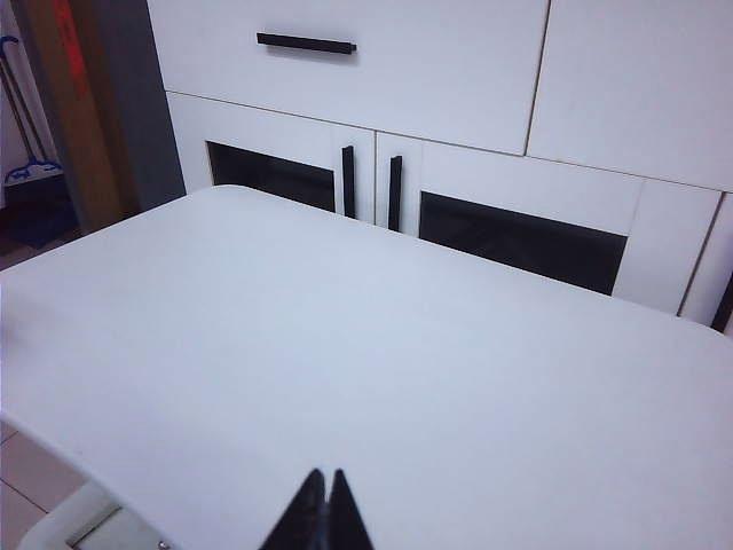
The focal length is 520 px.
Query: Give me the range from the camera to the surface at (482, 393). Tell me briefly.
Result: From where the picture was taken, the surface at (482, 393) is about 44.0 cm away.
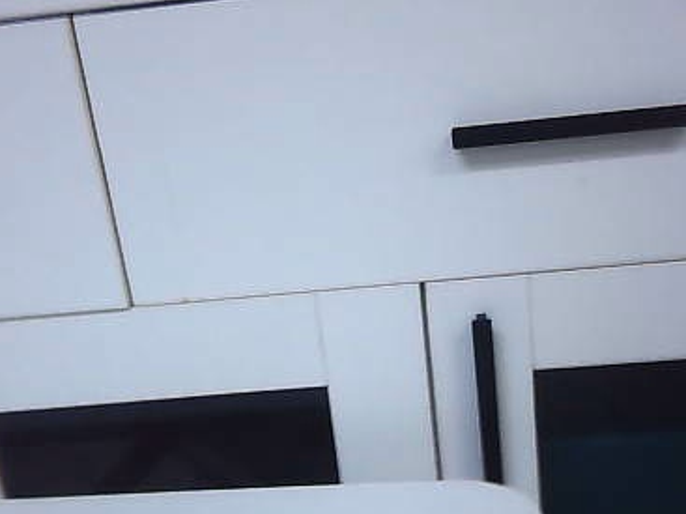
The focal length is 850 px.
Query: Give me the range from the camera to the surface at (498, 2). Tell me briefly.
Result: From where the picture was taken, the surface at (498, 2) is about 51.6 cm away.
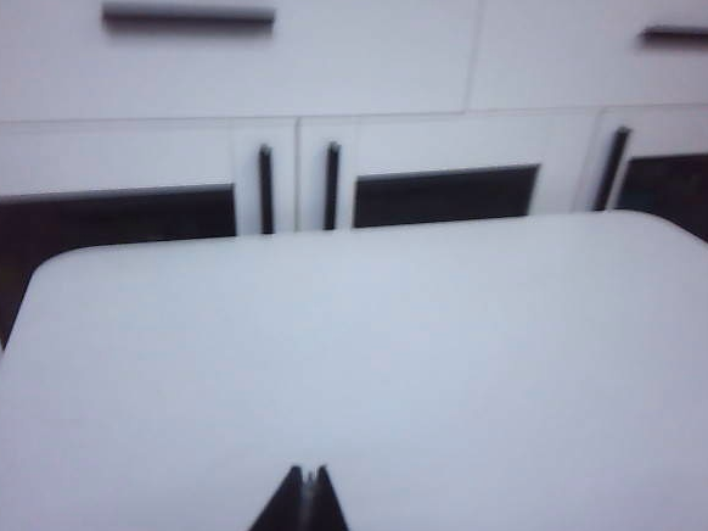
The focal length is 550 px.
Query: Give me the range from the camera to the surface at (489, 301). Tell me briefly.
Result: From where the picture was taken, the surface at (489, 301) is about 51.8 cm away.
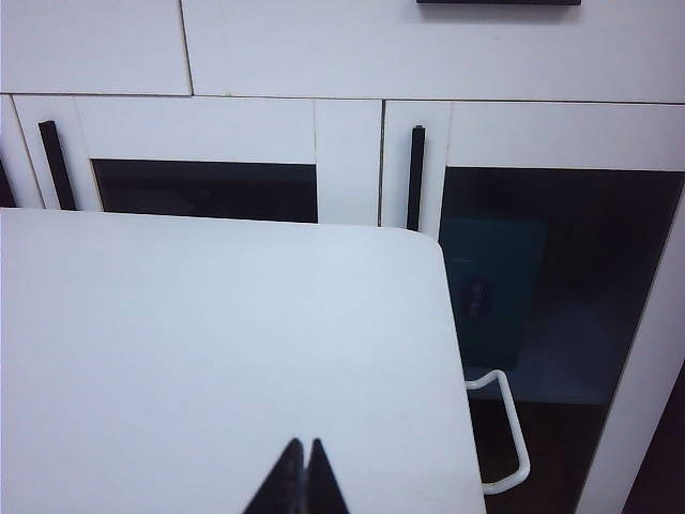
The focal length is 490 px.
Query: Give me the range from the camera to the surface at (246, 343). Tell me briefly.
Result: From where the picture was taken, the surface at (246, 343) is about 33.2 cm away.
